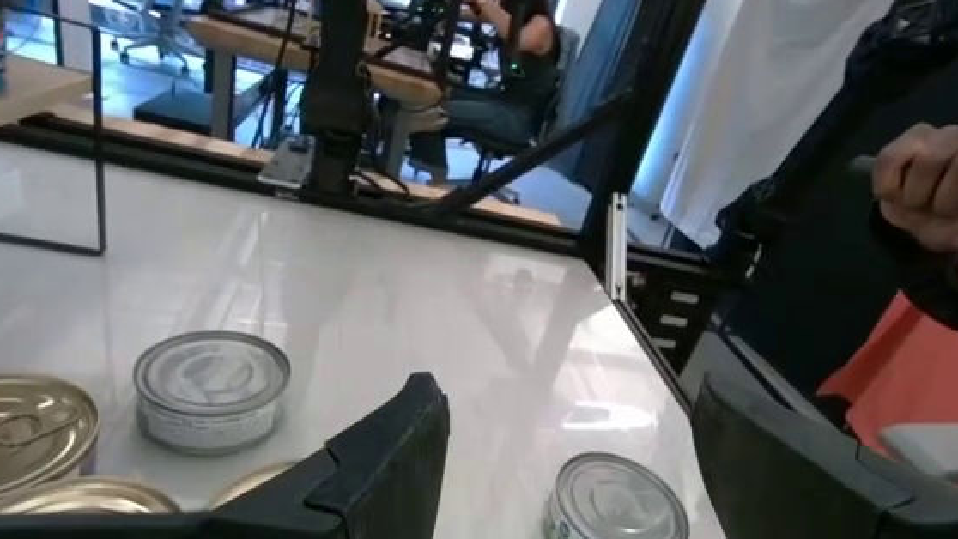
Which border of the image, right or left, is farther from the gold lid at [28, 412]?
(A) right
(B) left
(A) right
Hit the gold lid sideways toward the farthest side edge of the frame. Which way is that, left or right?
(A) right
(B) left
(A) right
